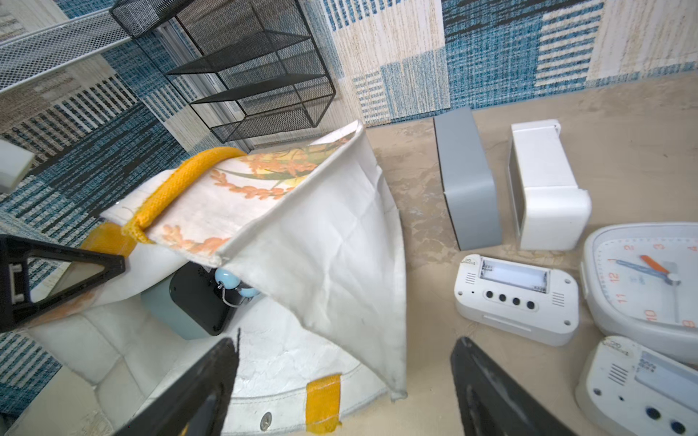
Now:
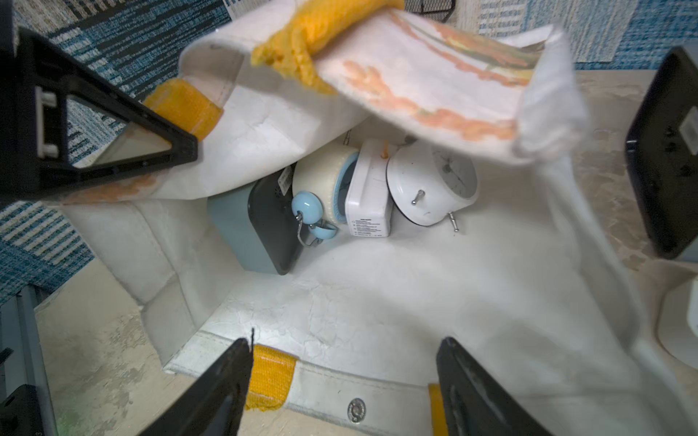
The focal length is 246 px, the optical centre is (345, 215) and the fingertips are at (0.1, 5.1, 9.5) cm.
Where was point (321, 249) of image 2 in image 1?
[249, 305]
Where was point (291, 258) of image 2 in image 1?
[224, 319]
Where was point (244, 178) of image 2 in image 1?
[162, 274]
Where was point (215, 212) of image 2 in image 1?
[149, 302]
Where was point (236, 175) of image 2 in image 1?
[155, 273]
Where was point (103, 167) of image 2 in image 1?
[54, 297]
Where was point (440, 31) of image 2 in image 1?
[251, 166]
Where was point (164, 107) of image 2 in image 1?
[96, 244]
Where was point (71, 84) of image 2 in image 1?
[30, 253]
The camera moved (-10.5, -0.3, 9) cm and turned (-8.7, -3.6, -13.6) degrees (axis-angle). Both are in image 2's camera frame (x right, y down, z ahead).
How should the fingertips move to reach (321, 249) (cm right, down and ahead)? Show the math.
Match in image 1: (249, 305)
Lens distortion: small
Without the rotation = (249, 305) rotated by (8.7, 3.6, 13.6) degrees = (256, 242)
Parallax in x = 256 - 321 = -65 px
Pixels from centre = 256 - 345 = -89 px
Depth = (focal length × move right - pixels from centre × move ahead) / parallax = (246 × (-10.5) - (-89) × 9) / (-65) = (-2583 - (-801)) / (-65) = -1782 / (-65) = 27.4 cm
Right of the camera ≈ -2.7 cm
Down from the camera ≈ 3.5 cm
From the fingertips = (right, down, depth) - fingertips = (-2.7, 3.5, 27.4) - (0.1, 5.1, 9.5) = (-2.8, -1.6, 17.9) cm
Between the fingers? no
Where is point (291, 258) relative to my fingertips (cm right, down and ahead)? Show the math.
Match in image 1: (224, 319)
Lens distortion: small
Without the rotation = (224, 319) rotated by (8.7, 3.6, 13.6) degrees = (232, 248)
Parallax in x = 232 - 291 = -59 px
Pixels from centre = 232 - 345 = -113 px
Depth = (focal length × move right - pixels from centre × move ahead) / parallax = (246 × (-10.5) - (-113) × 9) / (-59) = (-2583 - (-1017)) / (-59) = -1566 / (-59) = 26.5 cm
Right of the camera ≈ -5.8 cm
Down from the camera ≈ 4.2 cm
From the fingertips = (right, down, depth) - fingertips = (-5.8, 4.2, 26.5) - (0.1, 5.1, 9.5) = (-5.9, -0.9, 17.0) cm
Between the fingers? no
